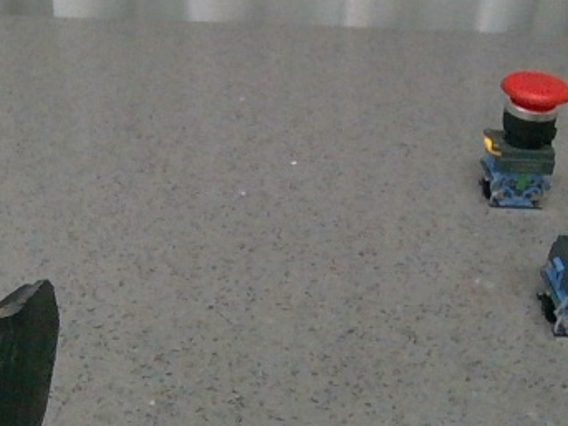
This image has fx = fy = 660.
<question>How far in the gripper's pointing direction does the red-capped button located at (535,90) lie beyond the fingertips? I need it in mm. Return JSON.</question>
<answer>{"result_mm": 260}</answer>
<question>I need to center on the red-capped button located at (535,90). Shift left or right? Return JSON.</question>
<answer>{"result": "right"}</answer>
